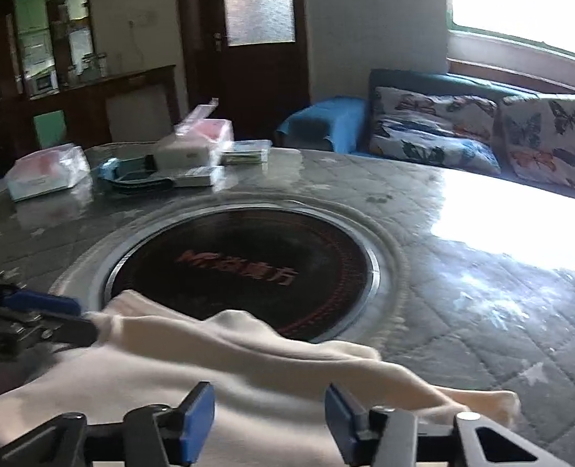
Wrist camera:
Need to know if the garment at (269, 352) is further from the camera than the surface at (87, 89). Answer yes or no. no
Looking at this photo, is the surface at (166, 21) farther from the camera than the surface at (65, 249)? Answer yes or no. yes
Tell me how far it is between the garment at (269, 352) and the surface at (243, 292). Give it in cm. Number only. 10.1
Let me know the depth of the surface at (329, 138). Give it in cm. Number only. 140.0
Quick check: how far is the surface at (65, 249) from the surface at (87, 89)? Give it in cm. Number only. 209.7
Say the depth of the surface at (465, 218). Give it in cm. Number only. 40.9
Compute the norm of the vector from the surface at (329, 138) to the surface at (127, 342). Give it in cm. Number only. 127.0
